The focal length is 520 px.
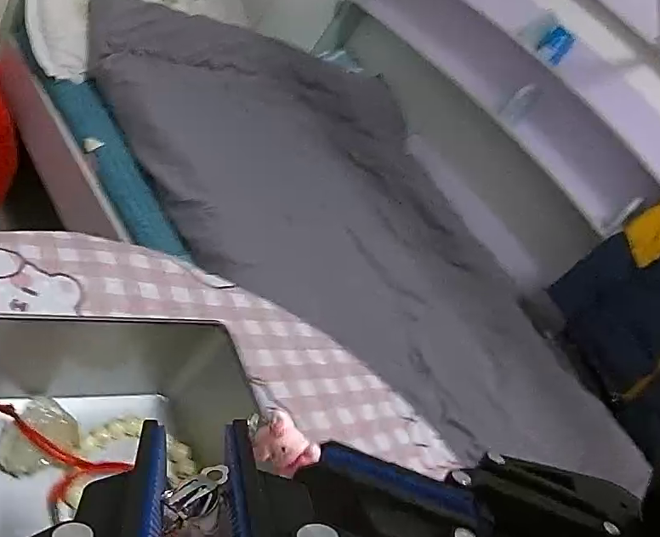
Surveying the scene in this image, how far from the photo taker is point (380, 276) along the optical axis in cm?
96.8

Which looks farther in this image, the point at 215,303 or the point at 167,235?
the point at 167,235

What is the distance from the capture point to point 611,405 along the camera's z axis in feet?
4.13

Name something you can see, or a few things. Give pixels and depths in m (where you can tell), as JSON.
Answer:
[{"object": "silver chain", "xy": [196, 505]}, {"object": "open tin", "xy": [56, 334], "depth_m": 0.181}]

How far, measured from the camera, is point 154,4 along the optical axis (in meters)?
1.05

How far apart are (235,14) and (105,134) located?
78.0 cm

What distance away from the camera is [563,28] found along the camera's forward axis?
4.495 feet

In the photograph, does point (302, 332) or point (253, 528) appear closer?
point (253, 528)

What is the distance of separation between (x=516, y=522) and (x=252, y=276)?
646mm

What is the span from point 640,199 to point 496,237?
1.626 feet

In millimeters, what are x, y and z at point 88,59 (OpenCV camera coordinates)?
(-480, -451, 961)

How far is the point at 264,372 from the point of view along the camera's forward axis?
324 mm

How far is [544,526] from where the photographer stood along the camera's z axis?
143 mm

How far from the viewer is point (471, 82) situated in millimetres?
1585

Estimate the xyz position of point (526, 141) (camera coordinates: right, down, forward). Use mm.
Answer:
(620, -384, 1510)

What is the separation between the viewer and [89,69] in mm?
956

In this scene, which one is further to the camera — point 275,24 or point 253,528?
point 275,24

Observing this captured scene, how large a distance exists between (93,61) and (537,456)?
1162 mm
